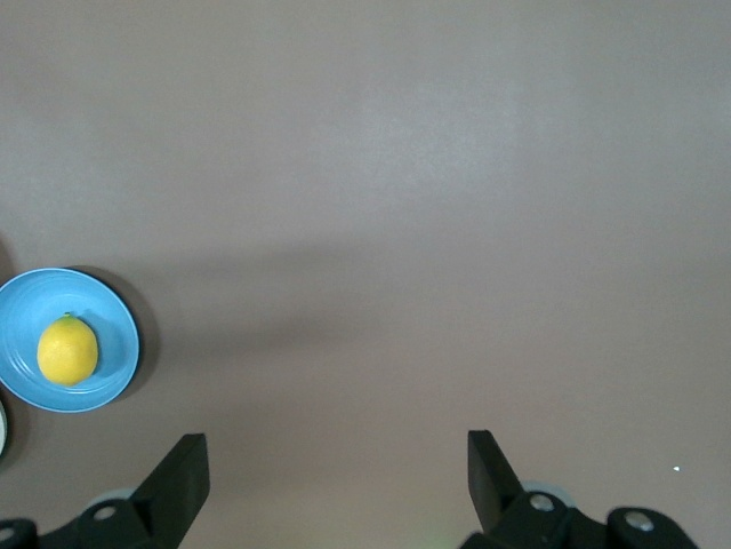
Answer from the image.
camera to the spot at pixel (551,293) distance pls It's about 0.607 m away.
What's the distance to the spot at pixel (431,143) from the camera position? About 0.567 m.
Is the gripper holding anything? No, it's empty.
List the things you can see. Lemon, blue plate, black gripper fingers, part of a pale object
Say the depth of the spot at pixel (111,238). Around 0.577 m.
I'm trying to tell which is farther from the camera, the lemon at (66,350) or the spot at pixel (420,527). the spot at pixel (420,527)
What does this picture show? A yellow lemon sits on a round blue plate on a plain greyish surface, with two black gripper fingers at the bottom edge.
